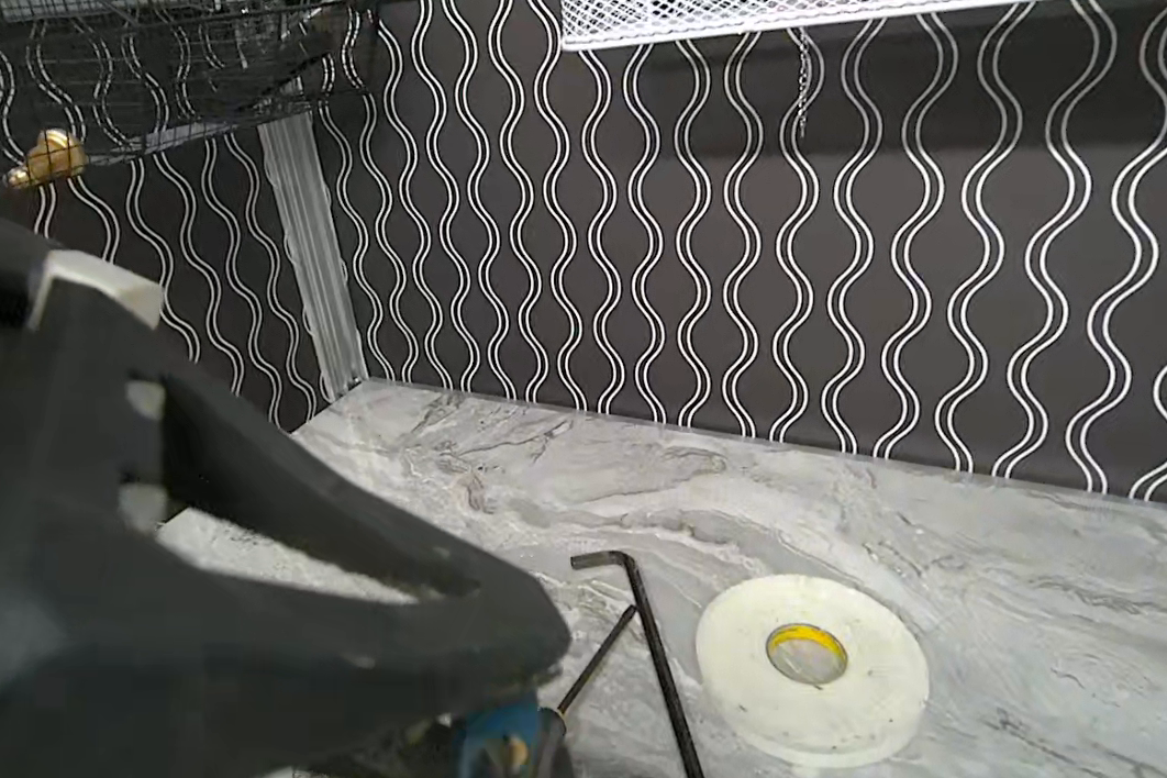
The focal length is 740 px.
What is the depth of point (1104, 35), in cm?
44.2
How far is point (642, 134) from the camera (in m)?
0.612
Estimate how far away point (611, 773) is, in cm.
36.8
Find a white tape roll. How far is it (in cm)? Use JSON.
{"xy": [844, 723], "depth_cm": 36.5}
